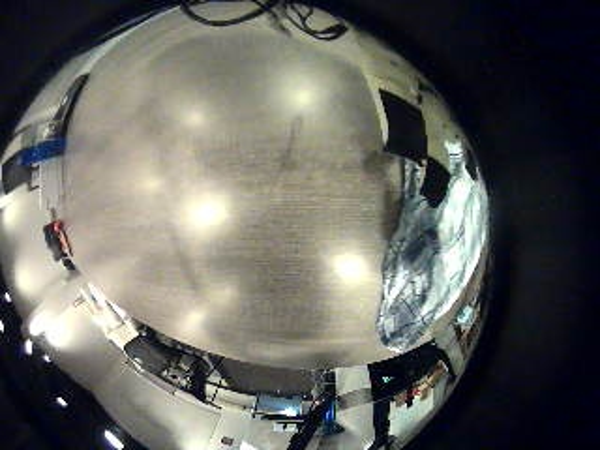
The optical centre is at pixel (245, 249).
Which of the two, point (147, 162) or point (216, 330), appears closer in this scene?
point (147, 162)

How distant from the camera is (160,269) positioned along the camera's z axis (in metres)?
0.174

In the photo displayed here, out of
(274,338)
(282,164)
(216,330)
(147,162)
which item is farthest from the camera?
(216,330)

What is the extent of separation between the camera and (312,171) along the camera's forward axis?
8.6 cm

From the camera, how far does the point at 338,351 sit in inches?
6.18

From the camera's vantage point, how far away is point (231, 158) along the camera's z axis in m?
0.097

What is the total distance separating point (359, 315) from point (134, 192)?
304mm

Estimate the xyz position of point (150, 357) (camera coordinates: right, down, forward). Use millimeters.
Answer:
(-799, 926, 863)

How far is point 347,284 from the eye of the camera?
4.44 inches

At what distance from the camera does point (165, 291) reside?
192 mm

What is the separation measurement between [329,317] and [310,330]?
32mm

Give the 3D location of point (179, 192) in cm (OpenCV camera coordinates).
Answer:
(-6.2, -5.4, 12.0)

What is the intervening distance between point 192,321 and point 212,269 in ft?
0.415

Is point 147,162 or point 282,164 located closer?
point 282,164

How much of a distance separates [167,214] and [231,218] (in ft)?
0.235

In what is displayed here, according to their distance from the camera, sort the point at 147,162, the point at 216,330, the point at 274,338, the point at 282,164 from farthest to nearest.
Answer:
the point at 216,330 > the point at 274,338 > the point at 147,162 > the point at 282,164

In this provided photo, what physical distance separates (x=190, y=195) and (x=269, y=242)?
83mm

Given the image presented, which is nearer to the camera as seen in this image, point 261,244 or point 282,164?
point 282,164

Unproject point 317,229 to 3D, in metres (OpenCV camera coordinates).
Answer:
(0.058, -0.016, 0.102)

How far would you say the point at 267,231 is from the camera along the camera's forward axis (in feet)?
0.375

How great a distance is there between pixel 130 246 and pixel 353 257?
0.908 feet

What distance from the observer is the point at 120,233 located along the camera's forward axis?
0.565 ft

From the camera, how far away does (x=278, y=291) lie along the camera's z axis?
136mm
